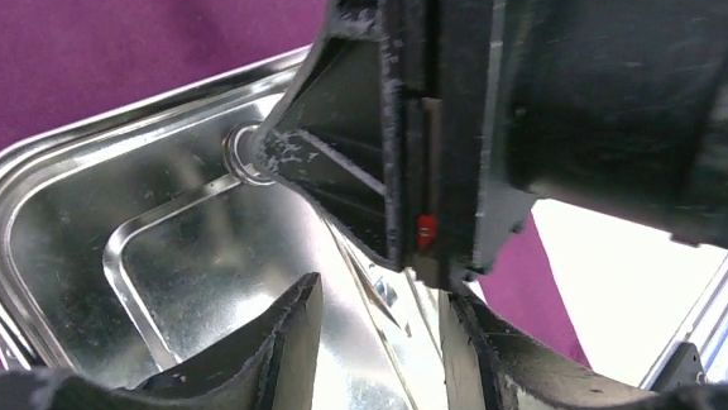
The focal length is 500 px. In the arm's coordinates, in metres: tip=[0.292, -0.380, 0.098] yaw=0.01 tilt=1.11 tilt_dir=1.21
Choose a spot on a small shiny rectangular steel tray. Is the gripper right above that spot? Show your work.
Small shiny rectangular steel tray: at (120, 252)
Where the gripper would land: (273, 287)
Error right in the picture ≈ -0.062 m
Error up in the picture ≈ 0.014 m
Picture right, in the arm's axes = (cos(yaw), sin(yaw)) = (cos(0.01), sin(0.01)) = (1.000, 0.010)
Picture up, in the arm's axes = (-sin(yaw), cos(yaw)) = (-0.010, 1.000)
Move = error right × picture right + error up × picture up = -0.062 × (1.000, 0.010) + 0.014 × (-0.010, 1.000) = (-0.062, 0.013) m
Goal = tip + move = (0.292, -0.380) + (-0.062, 0.013) = (0.230, -0.367) m
Length of the move = √((-0.062)² + 0.013²) = 0.063 m
Lined up (within 0.02 m)? 0.063 ≥ 0.02, so no
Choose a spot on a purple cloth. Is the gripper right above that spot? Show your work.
Purple cloth: at (95, 18)
Where the gripper would land: (273, 287)
Error right in the picture ≈ -0.076 m
Error up in the picture ≈ 0.098 m
Picture right, in the arm's axes = (cos(yaw), sin(yaw)) = (cos(0.01), sin(0.01)) = (1.000, 0.010)
Picture up, in the arm's axes = (-sin(yaw), cos(yaw)) = (-0.010, 1.000)
Move = error right × picture right + error up × picture up = -0.076 × (1.000, 0.010) + 0.098 × (-0.010, 1.000) = (-0.077, 0.097) m
Goal = tip + move = (0.292, -0.380) + (-0.077, 0.097) = (0.215, -0.283) m
Length of the move = √((-0.077)² + 0.097²) = 0.124 m
Lined up (within 0.02 m)? 0.124 ≥ 0.02, so no
